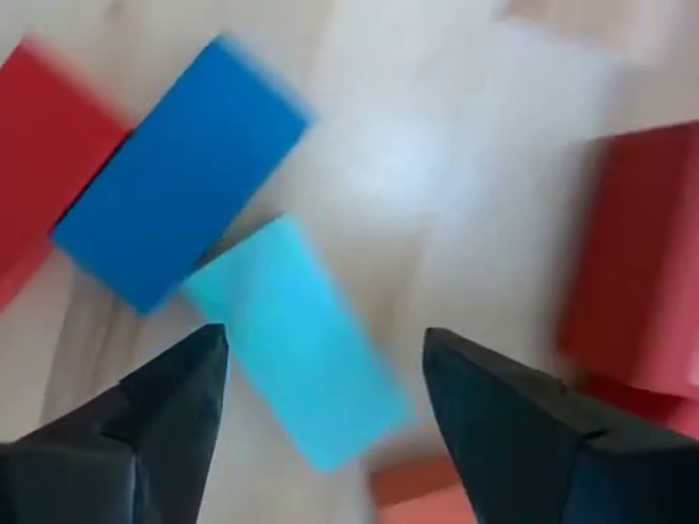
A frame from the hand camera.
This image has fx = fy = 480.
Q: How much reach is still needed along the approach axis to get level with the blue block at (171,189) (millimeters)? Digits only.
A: 11
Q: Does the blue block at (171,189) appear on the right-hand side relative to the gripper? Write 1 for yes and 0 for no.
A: 0
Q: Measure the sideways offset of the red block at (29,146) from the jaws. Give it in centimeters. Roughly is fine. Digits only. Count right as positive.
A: -7
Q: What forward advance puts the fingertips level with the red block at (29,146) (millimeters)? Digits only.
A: 12
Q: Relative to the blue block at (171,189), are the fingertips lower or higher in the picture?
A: lower
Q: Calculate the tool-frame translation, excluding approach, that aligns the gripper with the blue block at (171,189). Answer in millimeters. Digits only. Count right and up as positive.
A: -36, 34
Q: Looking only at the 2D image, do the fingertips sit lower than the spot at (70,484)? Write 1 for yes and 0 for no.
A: 0
